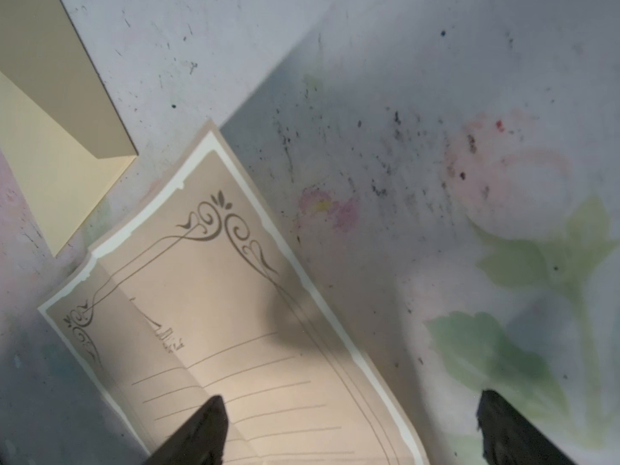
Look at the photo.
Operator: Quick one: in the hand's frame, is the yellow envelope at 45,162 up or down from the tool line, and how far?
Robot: up: 1.9 inches
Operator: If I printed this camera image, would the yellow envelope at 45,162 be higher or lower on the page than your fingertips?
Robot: higher
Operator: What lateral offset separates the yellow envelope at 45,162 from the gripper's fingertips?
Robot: left: 7.6 inches
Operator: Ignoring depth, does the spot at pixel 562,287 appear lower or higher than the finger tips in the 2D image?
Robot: higher
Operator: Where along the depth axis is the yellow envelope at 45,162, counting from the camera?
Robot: about 7.3 inches
